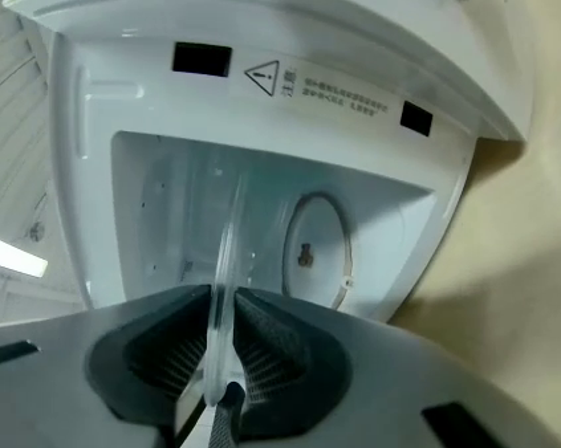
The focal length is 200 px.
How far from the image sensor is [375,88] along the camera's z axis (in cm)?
7.8

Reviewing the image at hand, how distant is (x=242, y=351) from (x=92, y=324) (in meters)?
0.08

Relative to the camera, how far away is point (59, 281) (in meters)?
1.53

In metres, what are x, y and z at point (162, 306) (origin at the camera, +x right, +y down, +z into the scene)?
(-0.048, 0.038, 0.075)

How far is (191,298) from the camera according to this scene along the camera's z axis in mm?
90

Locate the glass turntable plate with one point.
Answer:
(232, 233)

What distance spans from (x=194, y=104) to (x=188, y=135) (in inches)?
0.58

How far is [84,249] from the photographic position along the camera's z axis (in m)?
0.09

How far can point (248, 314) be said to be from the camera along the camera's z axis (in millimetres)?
96

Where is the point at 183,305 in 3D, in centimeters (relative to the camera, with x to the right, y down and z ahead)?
(-4.2, 3.9, 8.2)

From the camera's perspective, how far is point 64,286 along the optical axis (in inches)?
64.30

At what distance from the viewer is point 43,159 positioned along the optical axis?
106.5 centimetres

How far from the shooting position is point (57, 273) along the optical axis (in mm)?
1509

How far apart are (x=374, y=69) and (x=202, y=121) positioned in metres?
0.07
